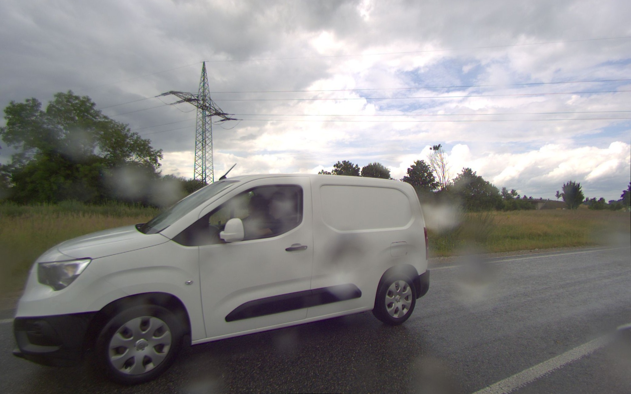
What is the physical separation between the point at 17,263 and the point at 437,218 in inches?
363

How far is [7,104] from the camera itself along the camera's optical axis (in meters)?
32.0

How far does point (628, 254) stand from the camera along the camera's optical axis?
9.89 m

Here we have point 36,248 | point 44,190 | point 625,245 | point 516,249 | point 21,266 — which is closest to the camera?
point 21,266

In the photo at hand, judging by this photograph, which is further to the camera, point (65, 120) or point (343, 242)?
point (65, 120)

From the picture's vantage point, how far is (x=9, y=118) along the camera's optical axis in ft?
105

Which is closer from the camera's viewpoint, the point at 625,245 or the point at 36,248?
the point at 36,248

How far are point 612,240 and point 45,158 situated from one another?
149 feet

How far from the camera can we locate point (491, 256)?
9.02 m

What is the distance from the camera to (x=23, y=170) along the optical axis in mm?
35931

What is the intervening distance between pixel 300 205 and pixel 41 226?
999 cm

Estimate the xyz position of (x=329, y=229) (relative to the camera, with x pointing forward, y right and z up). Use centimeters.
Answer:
(360, 13, -32)

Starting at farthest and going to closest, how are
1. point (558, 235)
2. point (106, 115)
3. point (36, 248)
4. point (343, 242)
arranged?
point (106, 115)
point (558, 235)
point (36, 248)
point (343, 242)

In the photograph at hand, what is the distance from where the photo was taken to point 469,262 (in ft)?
26.1

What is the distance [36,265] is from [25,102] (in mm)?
39803

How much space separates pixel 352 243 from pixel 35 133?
42.2m

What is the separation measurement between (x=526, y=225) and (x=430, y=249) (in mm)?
16727

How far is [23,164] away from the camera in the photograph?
29.7 m

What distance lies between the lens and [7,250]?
7.84m

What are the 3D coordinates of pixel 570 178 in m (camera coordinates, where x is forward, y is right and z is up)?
(56.84, 44.33, 3.52)

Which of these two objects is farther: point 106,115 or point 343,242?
point 106,115

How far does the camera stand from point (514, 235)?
15.9 meters

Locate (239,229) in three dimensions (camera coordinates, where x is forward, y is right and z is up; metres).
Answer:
(3.23, -0.78, -0.29)
